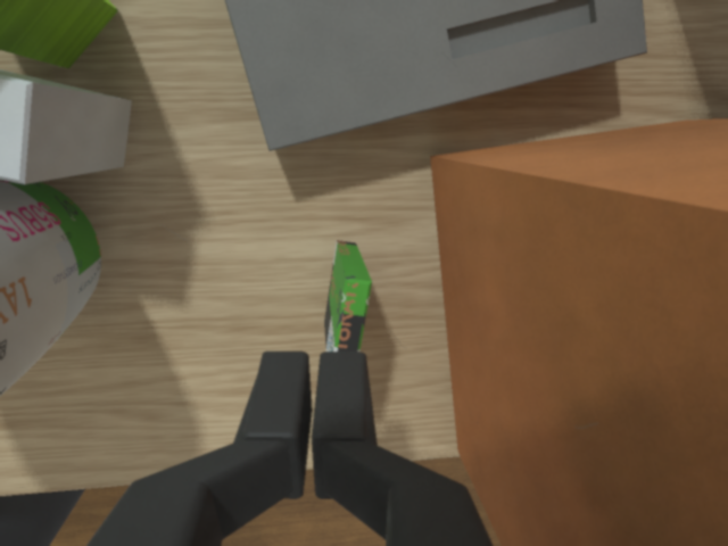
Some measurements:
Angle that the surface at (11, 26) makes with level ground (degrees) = 90°
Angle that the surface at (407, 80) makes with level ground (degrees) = 0°
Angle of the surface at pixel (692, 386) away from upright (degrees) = 0°
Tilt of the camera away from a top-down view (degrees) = 16°
